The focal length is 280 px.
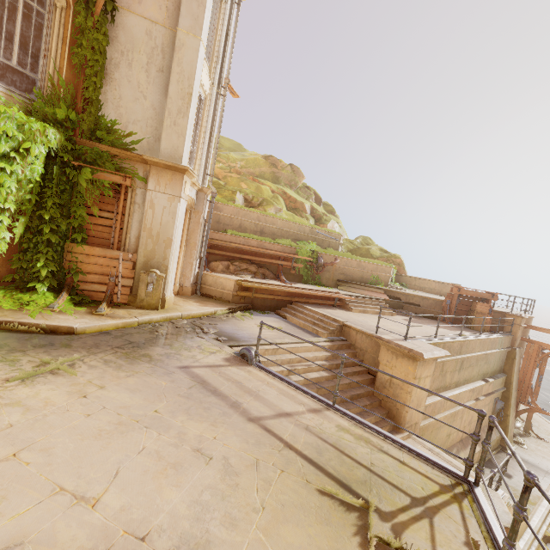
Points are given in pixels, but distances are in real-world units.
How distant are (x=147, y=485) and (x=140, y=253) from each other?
6905 mm

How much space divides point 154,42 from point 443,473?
12.1 metres

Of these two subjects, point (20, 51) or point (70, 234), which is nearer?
point (70, 234)

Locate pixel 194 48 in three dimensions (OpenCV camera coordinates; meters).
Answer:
(-2.44, -6.86, 8.34)

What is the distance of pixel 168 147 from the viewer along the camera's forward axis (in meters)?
8.45

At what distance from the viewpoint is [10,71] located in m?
10.7

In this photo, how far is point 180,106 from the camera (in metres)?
8.41

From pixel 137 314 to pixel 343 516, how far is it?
695 cm

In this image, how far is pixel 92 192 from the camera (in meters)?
8.21

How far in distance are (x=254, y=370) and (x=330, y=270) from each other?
37.3 feet

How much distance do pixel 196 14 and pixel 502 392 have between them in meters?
21.2

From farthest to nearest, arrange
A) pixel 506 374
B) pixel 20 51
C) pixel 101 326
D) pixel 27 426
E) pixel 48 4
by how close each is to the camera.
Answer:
pixel 506 374 > pixel 20 51 > pixel 48 4 > pixel 101 326 > pixel 27 426

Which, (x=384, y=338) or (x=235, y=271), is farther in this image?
(x=235, y=271)

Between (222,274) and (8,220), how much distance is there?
24.3ft

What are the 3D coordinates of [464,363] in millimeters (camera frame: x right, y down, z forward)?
(7865, 3692, 11414)

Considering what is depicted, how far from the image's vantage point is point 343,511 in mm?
2947

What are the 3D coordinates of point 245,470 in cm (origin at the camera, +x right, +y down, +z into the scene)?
(-35, 231, 325)

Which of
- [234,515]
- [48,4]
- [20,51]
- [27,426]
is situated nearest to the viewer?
[234,515]

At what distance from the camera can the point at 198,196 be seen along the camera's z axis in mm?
11227

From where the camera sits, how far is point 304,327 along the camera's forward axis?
10.6 meters

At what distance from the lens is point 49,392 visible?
4008 millimetres

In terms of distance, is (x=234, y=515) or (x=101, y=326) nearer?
(x=234, y=515)

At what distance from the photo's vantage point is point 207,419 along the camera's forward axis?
4.05 metres
